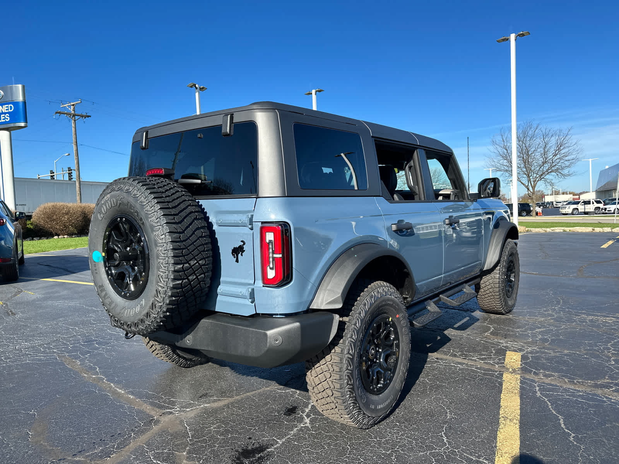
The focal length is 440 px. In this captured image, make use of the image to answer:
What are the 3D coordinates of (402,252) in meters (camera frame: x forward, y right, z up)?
(3.37, 0.71, -0.16)

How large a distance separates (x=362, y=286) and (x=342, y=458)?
102cm

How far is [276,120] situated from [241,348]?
134 centimetres

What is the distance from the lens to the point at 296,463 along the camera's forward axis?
249 cm

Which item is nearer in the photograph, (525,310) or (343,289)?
(343,289)

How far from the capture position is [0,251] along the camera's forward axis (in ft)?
26.2

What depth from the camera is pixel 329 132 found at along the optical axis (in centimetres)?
305

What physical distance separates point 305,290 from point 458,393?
1657 mm

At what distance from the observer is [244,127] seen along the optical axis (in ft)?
9.00

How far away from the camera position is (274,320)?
246cm

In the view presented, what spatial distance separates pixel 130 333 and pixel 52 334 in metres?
2.90

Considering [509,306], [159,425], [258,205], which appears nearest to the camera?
[258,205]

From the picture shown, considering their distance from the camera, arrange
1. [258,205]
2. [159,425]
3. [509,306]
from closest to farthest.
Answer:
1. [258,205]
2. [159,425]
3. [509,306]

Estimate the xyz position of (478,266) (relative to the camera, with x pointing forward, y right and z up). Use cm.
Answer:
(490, 187, -38)

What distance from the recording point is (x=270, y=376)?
12.5 feet

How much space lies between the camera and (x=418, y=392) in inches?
133

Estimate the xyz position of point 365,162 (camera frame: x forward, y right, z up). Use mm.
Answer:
(3314, 421, 517)

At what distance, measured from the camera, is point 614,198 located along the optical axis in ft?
167

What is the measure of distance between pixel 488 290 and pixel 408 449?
10.6 ft

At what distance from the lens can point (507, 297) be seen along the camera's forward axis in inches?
220

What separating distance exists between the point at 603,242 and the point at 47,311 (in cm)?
1568
